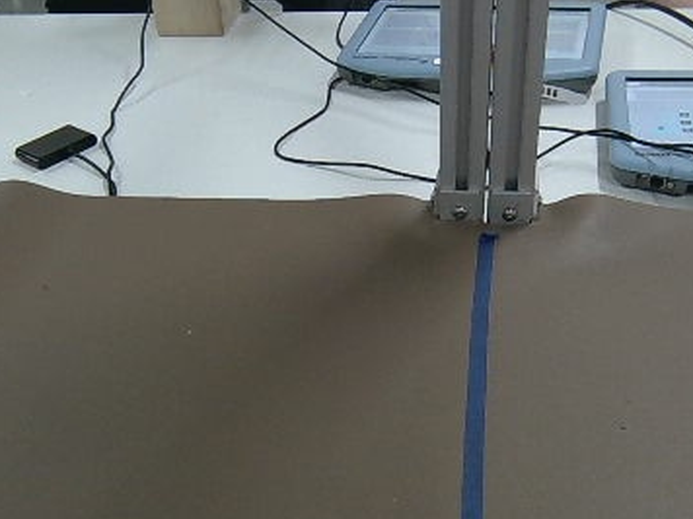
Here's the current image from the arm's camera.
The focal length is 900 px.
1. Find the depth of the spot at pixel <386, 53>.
The spot at pixel <386, 53> sits about 1078 millimetres away.
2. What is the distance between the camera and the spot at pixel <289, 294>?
That's 560 millimetres.
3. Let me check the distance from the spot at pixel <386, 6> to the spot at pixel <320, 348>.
It's about 790 millimetres.
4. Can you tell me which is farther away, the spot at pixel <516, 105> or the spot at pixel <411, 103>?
The spot at pixel <411, 103> is further.
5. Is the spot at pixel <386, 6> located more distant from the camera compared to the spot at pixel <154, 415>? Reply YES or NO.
YES
